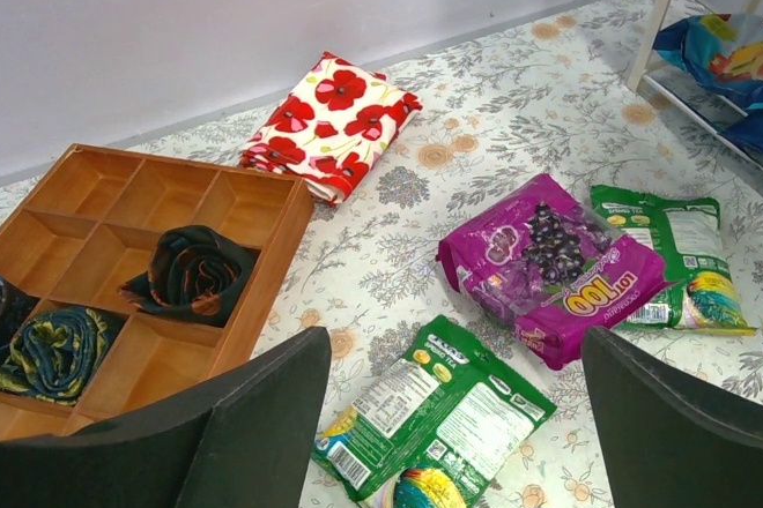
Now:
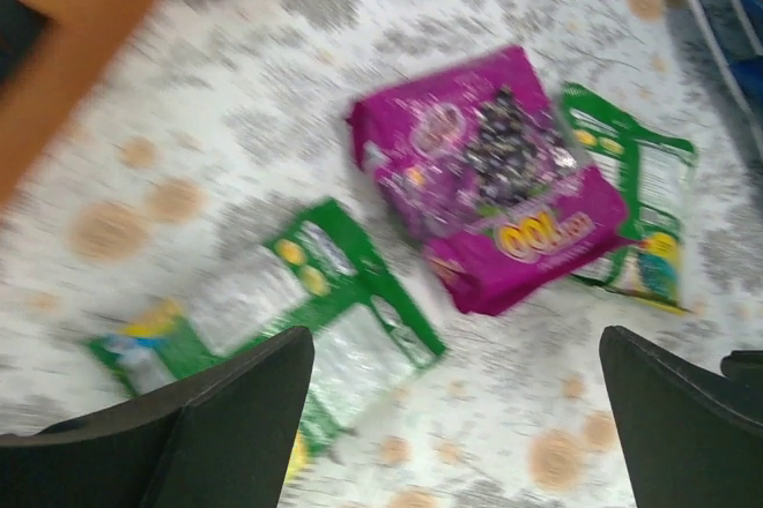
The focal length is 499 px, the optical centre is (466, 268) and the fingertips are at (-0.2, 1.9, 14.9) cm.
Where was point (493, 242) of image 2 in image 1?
[563, 308]
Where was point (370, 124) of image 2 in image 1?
[455, 254]
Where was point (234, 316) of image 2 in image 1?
[394, 408]
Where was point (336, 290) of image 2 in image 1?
[459, 375]
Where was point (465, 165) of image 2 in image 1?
[528, 263]
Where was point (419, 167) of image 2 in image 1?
[497, 274]
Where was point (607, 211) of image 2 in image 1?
[646, 265]
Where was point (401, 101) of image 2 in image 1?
[473, 233]
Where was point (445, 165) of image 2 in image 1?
[514, 267]
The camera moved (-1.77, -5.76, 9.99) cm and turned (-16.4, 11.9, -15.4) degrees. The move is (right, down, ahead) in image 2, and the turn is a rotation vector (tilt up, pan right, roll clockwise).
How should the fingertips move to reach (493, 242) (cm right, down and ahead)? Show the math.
Same point in image 1: (563, 308)
Lens distortion: small
Without the rotation = (563, 308) rotated by (16.4, -11.9, 15.4) degrees = (465, 176)
Disparity in y = 176 - 242 = -66 px
Pixels from centre = 176 - 268 = -92 px
Depth = (focal length * move down - pixels from centre * move ahead) / disparity = (499 * (-5.76) - (-92) * 9.99) / (-66) = (-2874.24 - (-919.08)) / (-66) = -1955.16 / (-66) = 29.6 cm
Right of the camera = (x - centre x) * depth / focal length = (493 - 466) * 29.6 / 499 = 1.6 cm
Down from the camera = (y - centre y) * depth / focal length = (242 - 268) * 29.6 / 499 = -1.5 cm
Offset = (right, down, depth) - fingertips = (1.6, -1.5, 29.6) - (-0.2, 1.9, 14.9) = (1.8, -3.4, 14.7) cm
If I closed now, would that point be between the fingertips? no
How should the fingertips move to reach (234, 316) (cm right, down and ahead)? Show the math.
Same point in image 1: (394, 408)
Lens distortion: small
Without the rotation = (394, 408) rotated by (16.4, -11.9, 15.4) degrees = (271, 228)
Disparity in y = 228 - 316 = -88 px
Pixels from centre = 228 - 268 = -40 px
Depth = (focal length * move down - pixels from centre * move ahead) / disparity = (499 * (-5.76) - (-40) * 9.99) / (-88) = (-2874.24 - (-399.6)) / (-88) = -2474.64 / (-88) = 28.1 cm
Right of the camera = (x - centre x) * depth / focal length = (234 - 466) * 28.1 / 499 = -13.1 cm
Down from the camera = (y - centre y) * depth / focal length = (316 - 268) * 28.1 / 499 = 2.7 cm
Offset = (right, down, depth) - fingertips = (-13.1, 2.7, 28.1) - (-0.2, 1.9, 14.9) = (-12.9, 0.8, 13.2) cm
If I closed now, would that point be between the fingertips? no
